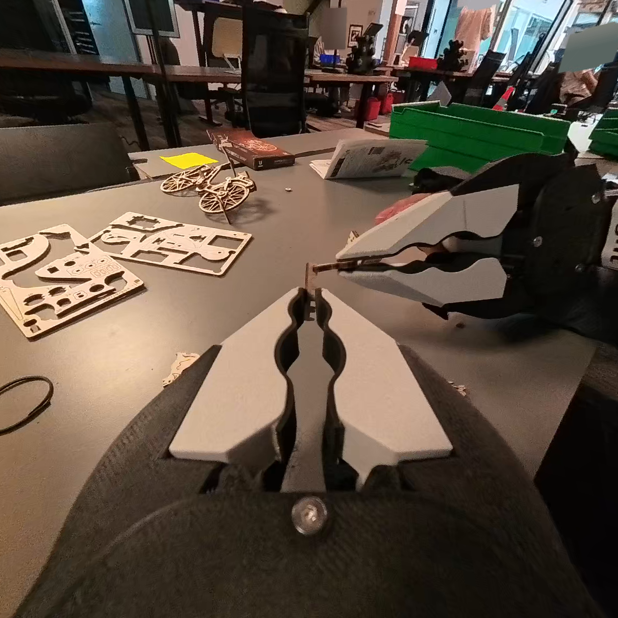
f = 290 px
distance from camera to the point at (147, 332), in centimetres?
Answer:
Roughly 22.9 cm from the viewpoint.
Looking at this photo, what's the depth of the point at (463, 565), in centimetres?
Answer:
Looks like 4.2 cm.
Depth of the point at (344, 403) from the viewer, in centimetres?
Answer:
About 7.5 cm from the camera.
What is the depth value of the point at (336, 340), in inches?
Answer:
Its depth is about 3.9 in.
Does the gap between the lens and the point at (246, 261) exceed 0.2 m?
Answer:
yes
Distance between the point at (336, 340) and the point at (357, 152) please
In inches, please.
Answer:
About 18.7 in, straight-line.
